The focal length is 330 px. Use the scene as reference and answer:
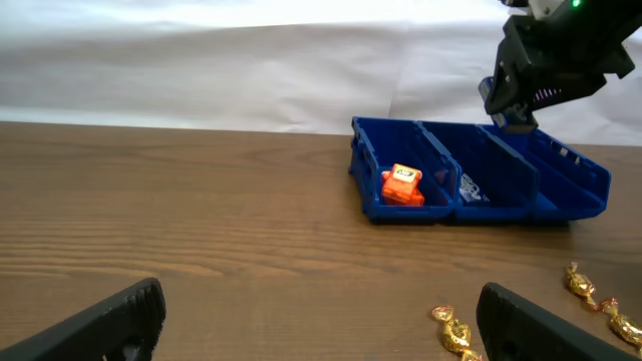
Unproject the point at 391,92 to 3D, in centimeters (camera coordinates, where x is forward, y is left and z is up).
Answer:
(59.4, -14.2, 16.2)

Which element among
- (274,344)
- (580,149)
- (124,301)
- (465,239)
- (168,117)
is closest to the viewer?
(124,301)

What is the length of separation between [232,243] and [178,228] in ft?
0.225

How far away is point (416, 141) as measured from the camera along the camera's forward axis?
1.543ft

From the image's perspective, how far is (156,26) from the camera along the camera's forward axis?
1.705 feet

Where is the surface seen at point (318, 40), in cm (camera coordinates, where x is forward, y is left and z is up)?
(54.1, -0.7, 23.5)

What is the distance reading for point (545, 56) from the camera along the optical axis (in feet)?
0.932

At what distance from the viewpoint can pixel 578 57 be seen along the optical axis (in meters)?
0.276

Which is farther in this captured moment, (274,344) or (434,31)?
(434,31)

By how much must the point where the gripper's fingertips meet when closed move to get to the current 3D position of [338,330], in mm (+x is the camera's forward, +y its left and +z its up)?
(179, -20, -91)

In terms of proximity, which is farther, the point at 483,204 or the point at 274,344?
the point at 483,204

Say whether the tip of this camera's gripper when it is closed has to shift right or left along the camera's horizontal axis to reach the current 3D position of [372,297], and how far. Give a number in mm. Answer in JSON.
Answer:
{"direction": "right", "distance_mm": 55}

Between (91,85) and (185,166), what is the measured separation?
0.255 meters

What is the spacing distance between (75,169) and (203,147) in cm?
18.0

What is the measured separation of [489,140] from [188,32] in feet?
1.624

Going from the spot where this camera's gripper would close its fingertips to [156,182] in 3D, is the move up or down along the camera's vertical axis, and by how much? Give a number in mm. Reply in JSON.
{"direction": "up", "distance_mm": 35}

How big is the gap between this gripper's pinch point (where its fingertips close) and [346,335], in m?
0.200

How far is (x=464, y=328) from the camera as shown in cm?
27.5

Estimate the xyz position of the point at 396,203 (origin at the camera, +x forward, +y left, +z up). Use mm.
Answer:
(400, -102, -27)

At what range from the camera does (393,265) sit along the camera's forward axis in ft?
1.131

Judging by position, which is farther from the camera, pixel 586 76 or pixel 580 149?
pixel 580 149

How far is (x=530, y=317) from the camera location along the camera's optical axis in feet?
0.235

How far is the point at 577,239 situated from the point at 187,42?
0.634 meters

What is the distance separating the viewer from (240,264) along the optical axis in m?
0.330

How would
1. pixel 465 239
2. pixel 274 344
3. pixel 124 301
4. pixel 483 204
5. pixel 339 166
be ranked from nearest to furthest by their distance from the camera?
pixel 124 301 → pixel 274 344 → pixel 465 239 → pixel 483 204 → pixel 339 166

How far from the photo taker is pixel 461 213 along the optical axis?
1.266ft
